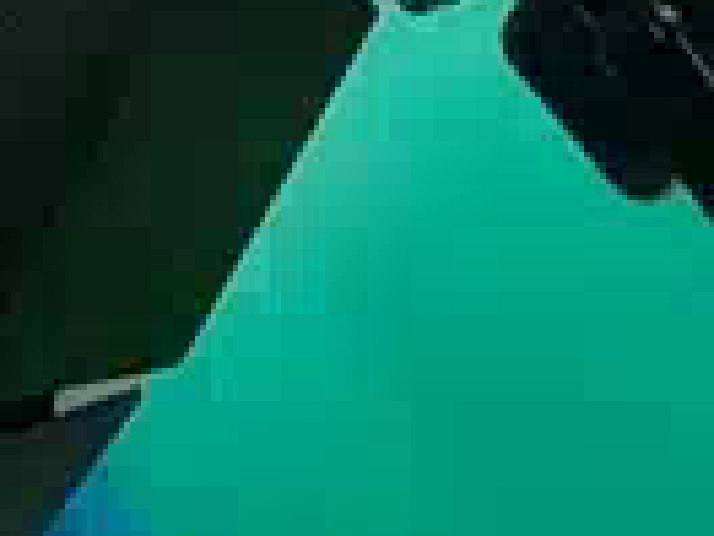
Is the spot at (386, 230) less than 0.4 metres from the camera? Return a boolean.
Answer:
False
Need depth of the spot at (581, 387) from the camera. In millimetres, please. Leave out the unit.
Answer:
692
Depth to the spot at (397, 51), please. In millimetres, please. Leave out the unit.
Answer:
699
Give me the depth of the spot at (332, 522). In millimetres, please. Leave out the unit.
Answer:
501
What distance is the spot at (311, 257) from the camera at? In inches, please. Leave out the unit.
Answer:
22.1
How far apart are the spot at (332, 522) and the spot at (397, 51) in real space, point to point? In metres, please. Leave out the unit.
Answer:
0.308
